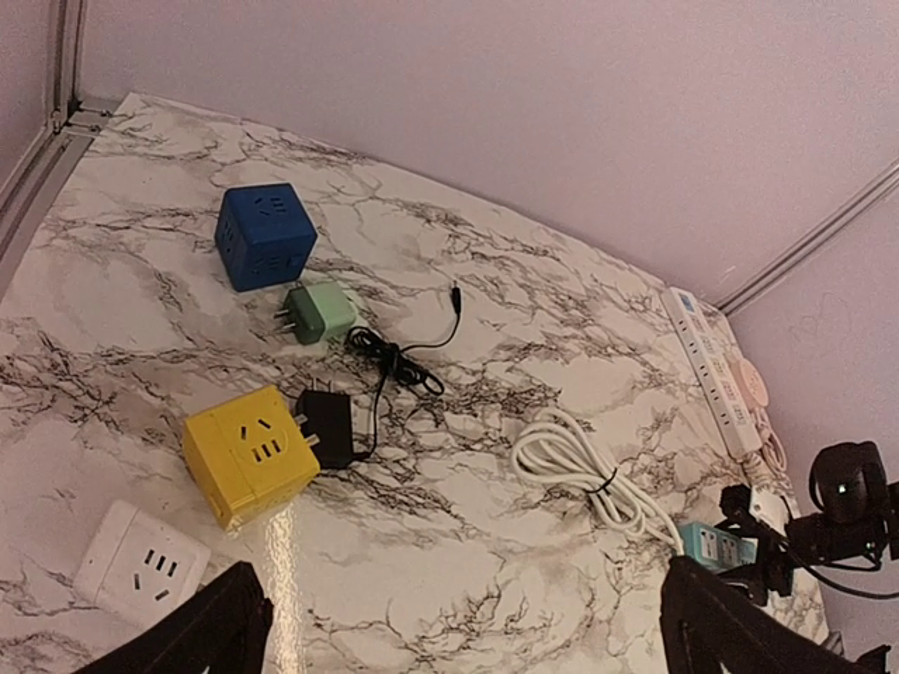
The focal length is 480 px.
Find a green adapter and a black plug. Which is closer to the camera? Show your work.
Green adapter: at (316, 312), depth ≈ 34.6 cm
Black plug: at (326, 410), depth ≈ 31.0 cm
Compare the depths: 31.0 < 34.6
Closer to the camera: black plug
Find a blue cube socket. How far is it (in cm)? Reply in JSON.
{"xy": [267, 235], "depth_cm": 31.8}
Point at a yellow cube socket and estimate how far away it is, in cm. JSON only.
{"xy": [250, 459], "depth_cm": 23.2}
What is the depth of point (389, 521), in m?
0.318
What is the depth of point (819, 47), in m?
0.434
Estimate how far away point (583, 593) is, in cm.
36.6
